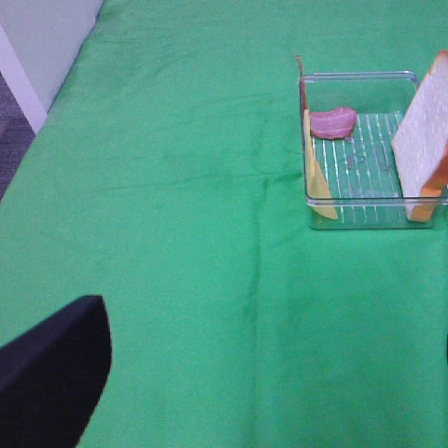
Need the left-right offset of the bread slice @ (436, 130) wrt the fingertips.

14.0 centimeters right

